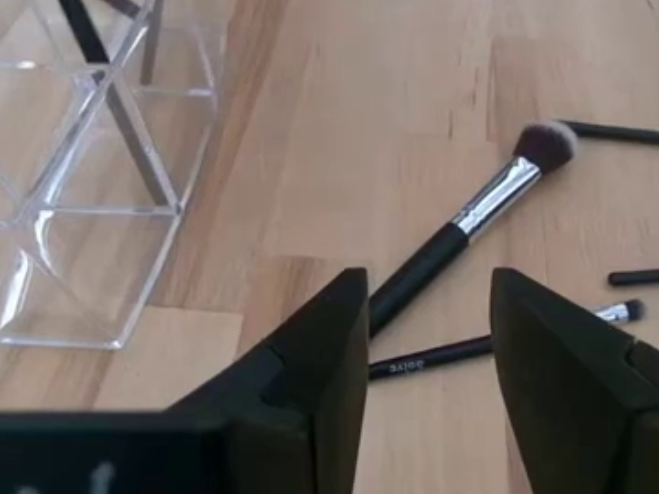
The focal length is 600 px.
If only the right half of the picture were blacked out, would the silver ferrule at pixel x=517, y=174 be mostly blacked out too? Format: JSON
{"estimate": "yes"}
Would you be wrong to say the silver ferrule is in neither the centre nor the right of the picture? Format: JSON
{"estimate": "yes"}
